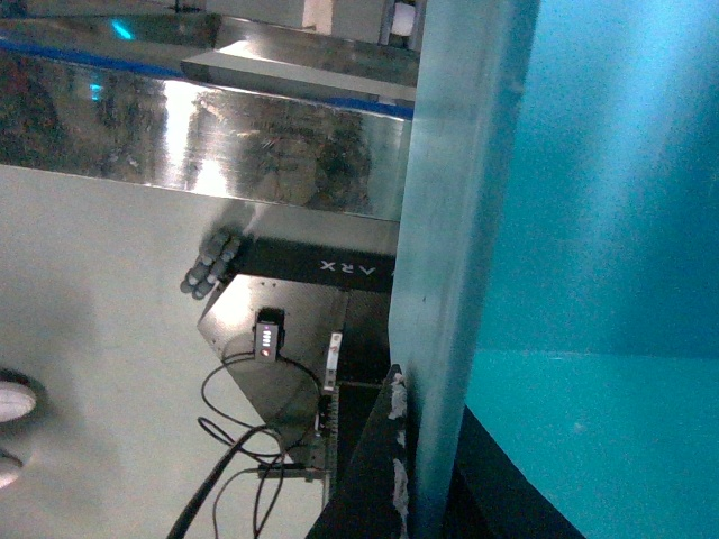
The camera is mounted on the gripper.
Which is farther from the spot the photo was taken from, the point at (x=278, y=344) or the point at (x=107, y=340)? The point at (x=107, y=340).
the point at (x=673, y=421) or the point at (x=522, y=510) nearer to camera The point at (x=522, y=510).
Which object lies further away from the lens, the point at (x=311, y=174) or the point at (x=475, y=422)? The point at (x=311, y=174).
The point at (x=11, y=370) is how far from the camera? 108.9 centimetres.
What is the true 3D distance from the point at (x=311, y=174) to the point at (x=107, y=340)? 108.4 centimetres.
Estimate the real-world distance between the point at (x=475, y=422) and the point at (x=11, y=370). 135.7 centimetres.
